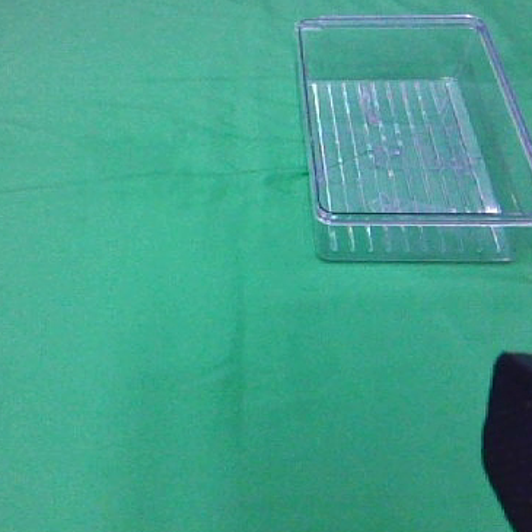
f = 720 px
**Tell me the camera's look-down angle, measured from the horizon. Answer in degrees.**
54 degrees.

